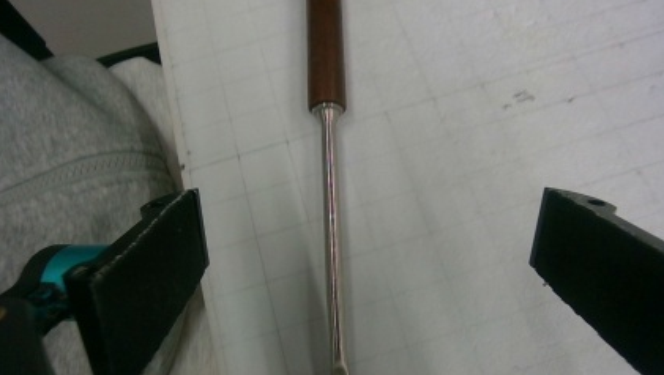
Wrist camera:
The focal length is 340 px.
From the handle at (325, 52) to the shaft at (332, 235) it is 9 cm.
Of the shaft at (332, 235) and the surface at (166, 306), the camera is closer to the surface at (166, 306).
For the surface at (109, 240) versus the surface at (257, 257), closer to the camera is the surface at (257, 257).
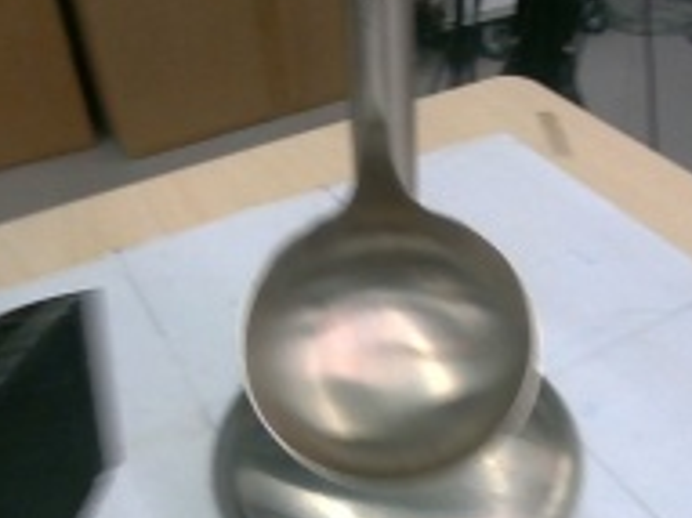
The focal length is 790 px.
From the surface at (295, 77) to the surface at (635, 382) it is 168 cm.
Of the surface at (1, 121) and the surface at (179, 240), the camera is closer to the surface at (179, 240).
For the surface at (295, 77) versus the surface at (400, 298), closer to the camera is the surface at (400, 298).
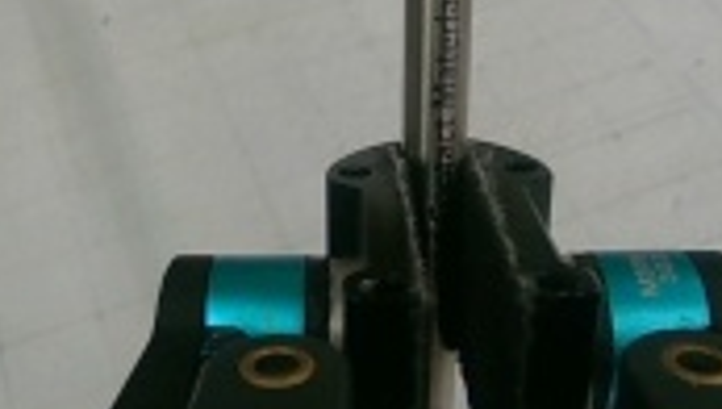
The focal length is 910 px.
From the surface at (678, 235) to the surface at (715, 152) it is 3 cm.
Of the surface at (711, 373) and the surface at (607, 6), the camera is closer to the surface at (711, 373).
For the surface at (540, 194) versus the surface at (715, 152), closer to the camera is the surface at (540, 194).
